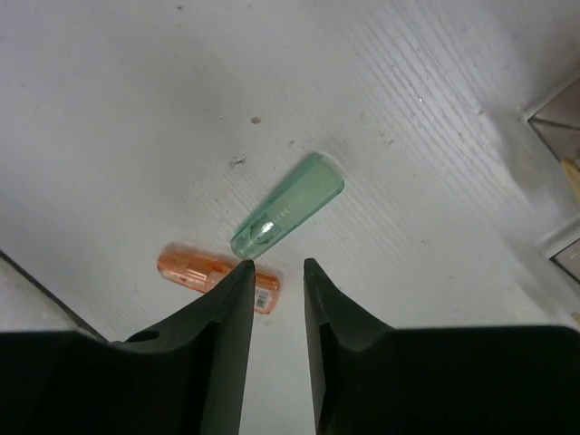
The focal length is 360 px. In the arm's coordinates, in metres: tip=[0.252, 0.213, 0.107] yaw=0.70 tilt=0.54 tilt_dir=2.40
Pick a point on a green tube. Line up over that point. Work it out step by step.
Green tube: pixel (288, 217)
Going straight down, the gripper lands at: (292, 213)
Gap right in the picture ≈ -0.003 m
Gap up in the picture ≈ -0.003 m
Picture right, in the arm's axes = (cos(yaw), sin(yaw)) = (cos(0.70), sin(0.70)) = (0.765, 0.644)
Picture up, in the arm's axes = (-sin(yaw), cos(yaw)) = (-0.644, 0.765)
Move = gap right × picture right + gap up × picture up = -0.003 × (0.765, 0.644) + (-0.003) × (-0.644, 0.765) = (0.000, -0.004) m
Goal = tip + move = (0.252, 0.213) + (0.000, -0.004) = (0.252, 0.209) m
Length of the move = √(0.000² + (-0.004)²) = 0.004 m
Lined up before moving (within 0.02 m)? 0.004 < 0.02, so yes
